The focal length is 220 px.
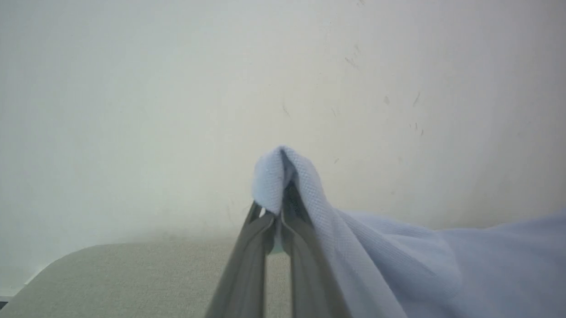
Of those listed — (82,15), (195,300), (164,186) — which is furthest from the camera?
(164,186)

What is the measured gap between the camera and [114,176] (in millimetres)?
500

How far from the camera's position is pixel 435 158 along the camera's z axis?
50.5 cm

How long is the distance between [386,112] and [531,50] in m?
0.335

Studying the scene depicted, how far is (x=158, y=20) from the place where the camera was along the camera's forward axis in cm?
38.5

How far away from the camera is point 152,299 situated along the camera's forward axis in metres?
0.295

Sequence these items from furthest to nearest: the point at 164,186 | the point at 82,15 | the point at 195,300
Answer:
1. the point at 164,186
2. the point at 82,15
3. the point at 195,300

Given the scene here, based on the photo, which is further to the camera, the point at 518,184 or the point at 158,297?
the point at 518,184

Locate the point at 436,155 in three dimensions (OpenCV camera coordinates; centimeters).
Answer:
(34.7, -0.8, 50.2)

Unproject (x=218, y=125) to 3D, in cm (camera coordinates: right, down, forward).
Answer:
(-13.3, -6.9, 46.1)

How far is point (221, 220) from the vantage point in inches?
21.73

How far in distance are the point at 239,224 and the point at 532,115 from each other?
0.727 meters

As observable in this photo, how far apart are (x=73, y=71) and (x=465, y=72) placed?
0.767 m

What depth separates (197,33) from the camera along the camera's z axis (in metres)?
0.397

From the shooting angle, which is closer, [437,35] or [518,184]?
[437,35]

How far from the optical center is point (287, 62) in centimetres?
42.1

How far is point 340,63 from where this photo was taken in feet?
1.395

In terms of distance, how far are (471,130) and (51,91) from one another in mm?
873

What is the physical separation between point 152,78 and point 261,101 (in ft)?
0.689

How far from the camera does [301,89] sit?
1.442 ft

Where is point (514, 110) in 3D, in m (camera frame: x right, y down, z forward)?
(0.511, -0.108, 0.469)

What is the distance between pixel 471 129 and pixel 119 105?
74.3cm

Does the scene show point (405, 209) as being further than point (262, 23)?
Yes
